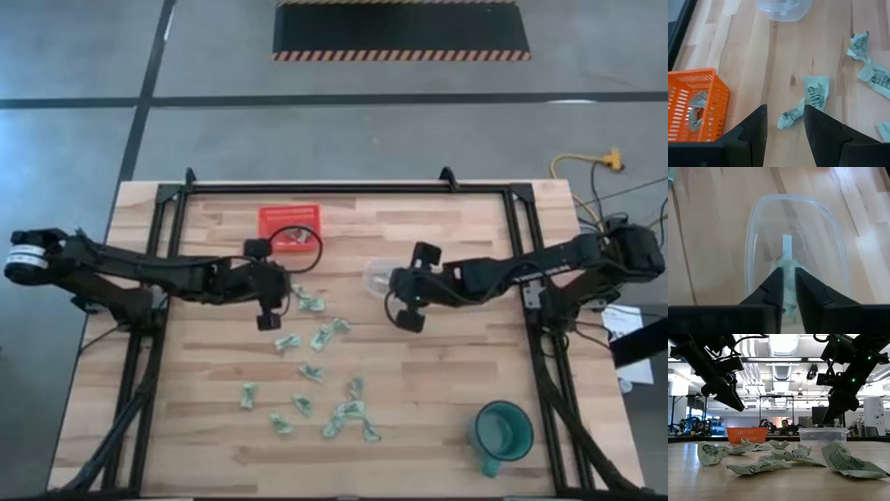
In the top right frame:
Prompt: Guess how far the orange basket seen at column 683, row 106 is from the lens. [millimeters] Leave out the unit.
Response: 260

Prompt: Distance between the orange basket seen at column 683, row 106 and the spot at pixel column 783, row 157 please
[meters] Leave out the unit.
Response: 0.197

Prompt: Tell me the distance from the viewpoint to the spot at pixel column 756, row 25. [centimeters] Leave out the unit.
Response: 28.7

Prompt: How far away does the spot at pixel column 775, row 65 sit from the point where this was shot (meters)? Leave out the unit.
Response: 0.245

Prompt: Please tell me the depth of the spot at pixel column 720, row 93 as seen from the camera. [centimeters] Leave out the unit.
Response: 22.2

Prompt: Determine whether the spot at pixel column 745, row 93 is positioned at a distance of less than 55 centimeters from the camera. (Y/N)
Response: Y

